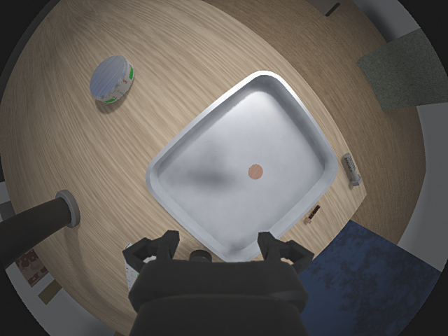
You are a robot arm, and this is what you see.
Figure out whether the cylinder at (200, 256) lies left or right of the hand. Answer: left
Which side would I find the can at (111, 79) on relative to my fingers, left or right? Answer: left
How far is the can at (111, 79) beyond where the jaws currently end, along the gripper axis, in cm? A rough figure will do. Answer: 8 centimeters
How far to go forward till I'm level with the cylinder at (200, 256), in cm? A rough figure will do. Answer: 8 centimeters
